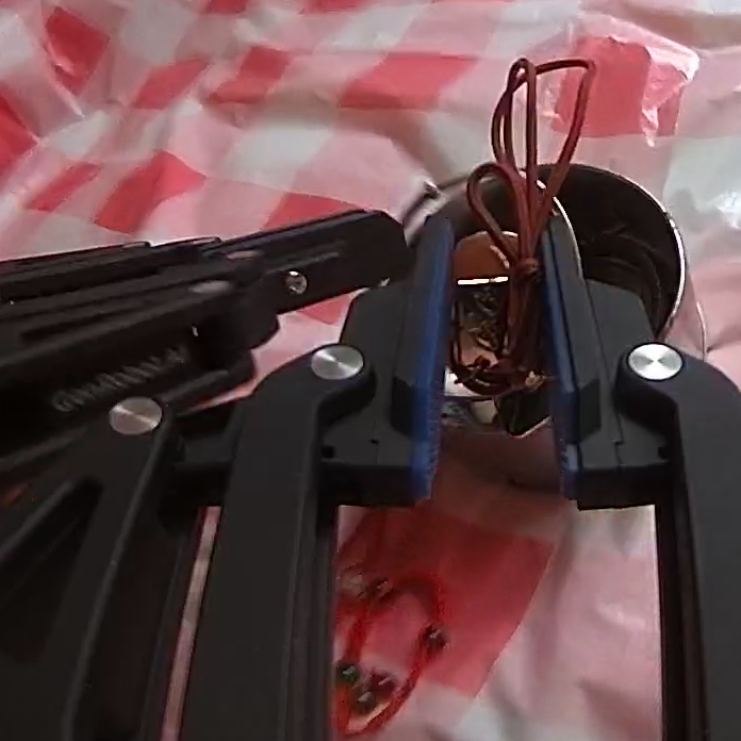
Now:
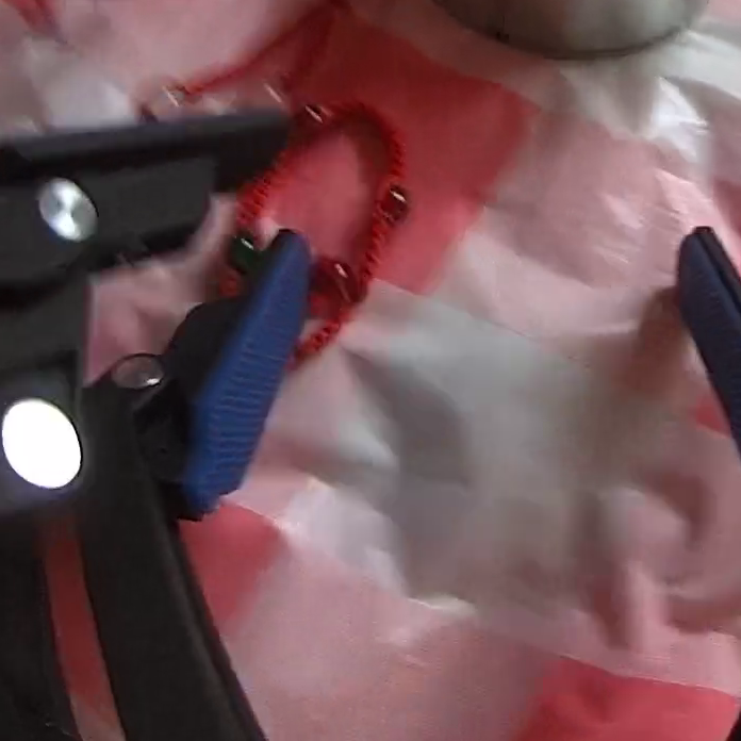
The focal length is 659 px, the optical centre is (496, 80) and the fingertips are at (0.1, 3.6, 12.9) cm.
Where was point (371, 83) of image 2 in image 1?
[424, 555]
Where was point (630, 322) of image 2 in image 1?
[627, 699]
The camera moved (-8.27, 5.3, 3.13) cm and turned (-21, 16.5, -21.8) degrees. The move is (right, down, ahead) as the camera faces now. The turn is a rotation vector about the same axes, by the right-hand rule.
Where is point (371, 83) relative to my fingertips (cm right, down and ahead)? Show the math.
In image 1: (424, 555)
Lens distortion: too large to triangulate
Estimated depth ≈ 14.8 cm
Right of the camera = (x - centre x) · depth / focal length = (371 - 496) · 14.8 / 659 = -2.8 cm
Down from the camera = (y - centre y) · depth / focal length = (83 - 80) · 14.8 / 659 = 0.1 cm
From the fingertips = (right, down, depth) - fingertips = (-2.8, 0.1, 14.8) - (0.1, 3.6, 12.9) = (-2.9, -3.5, 1.9) cm
Would closing now pinch that exact spot? no
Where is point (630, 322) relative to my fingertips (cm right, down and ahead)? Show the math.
In image 1: (627, 699)
Lens distortion: too large to triangulate
Estimated depth ≈ 12.1 cm
Right of the camera ≈ 2.6 cm
Down from the camera ≈ 4.7 cm
From the fingertips = (right, down, depth) - fingertips = (2.6, 4.7, 12.1) - (0.1, 3.6, 12.9) = (2.5, 1.1, -0.8) cm
Would closing now pinch that exact spot? maybe
